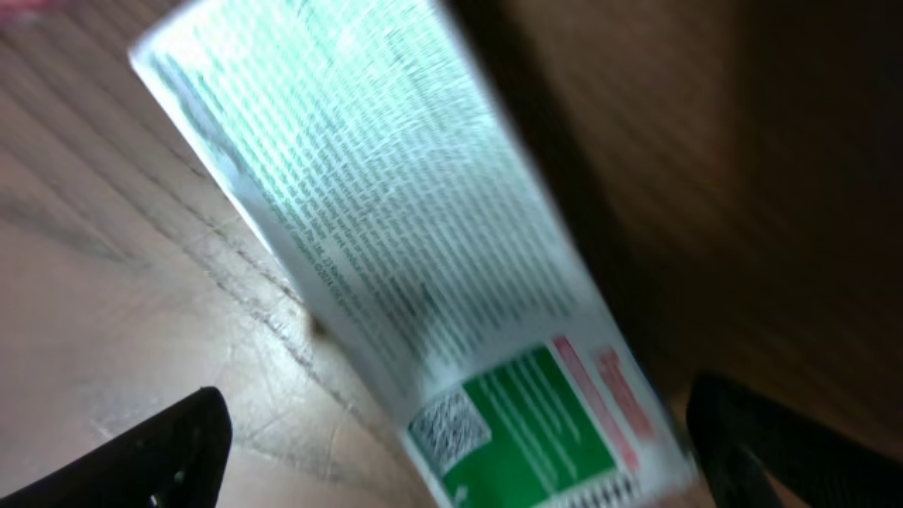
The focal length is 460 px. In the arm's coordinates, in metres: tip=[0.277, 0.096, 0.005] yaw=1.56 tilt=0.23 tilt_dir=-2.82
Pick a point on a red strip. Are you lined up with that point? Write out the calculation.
Red strip: pixel (614, 388)
Going straight down, the gripper lands at: (446, 420)
Offset right in the picture ≈ 0.033 m
Offset up in the picture ≈ 0.009 m
Picture right, in the arm's axes = (cos(yaw), sin(yaw)) = (cos(1.56), sin(1.56)) = (0.011, 1.000)
Picture up, in the arm's axes = (-sin(yaw), cos(yaw)) = (-1.000, 0.011)
Move = offset right × picture right + offset up × picture up = 0.033 × (0.011, 1.000) + 0.009 × (-1.000, 0.011) = (-0.009, 0.033) m
Goal = tip + move = (0.277, 0.096) + (-0.009, 0.033) = (0.268, 0.129) m
Length of the move = √((-0.009)² + 0.033²) = 0.034 m
Lined up (within 0.02 m)? 0.034 ≥ 0.02, so no
